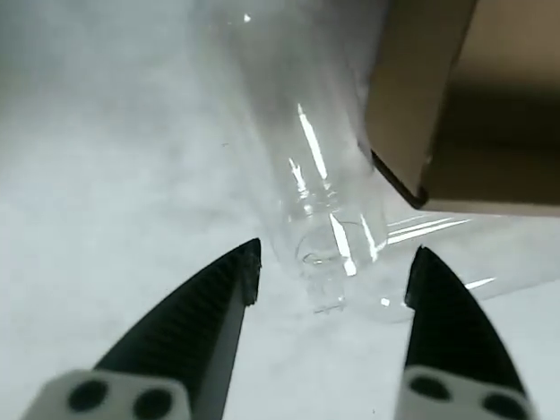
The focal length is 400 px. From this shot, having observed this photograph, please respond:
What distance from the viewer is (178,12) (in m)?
0.135

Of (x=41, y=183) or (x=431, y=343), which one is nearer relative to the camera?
(x=431, y=343)

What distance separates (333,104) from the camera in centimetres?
15.3

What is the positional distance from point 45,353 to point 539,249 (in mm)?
236

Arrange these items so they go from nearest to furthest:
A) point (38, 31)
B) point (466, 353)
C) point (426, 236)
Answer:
point (466, 353), point (38, 31), point (426, 236)

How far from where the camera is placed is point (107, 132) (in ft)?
0.486

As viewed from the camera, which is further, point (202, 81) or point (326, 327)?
point (326, 327)

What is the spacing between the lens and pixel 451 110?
16.1 cm

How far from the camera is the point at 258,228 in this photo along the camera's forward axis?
0.172 meters

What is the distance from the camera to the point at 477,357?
0.270ft

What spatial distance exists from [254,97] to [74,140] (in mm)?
66

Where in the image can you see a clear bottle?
(305,167)

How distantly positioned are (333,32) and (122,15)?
0.071 metres

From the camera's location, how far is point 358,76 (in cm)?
15.0

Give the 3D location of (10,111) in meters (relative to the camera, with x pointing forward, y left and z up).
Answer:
(0.141, 0.093, 0.034)

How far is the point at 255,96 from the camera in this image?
14.8cm

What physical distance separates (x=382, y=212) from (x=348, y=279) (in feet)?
0.120

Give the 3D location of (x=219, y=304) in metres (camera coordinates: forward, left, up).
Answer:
(0.105, 0.016, -0.025)
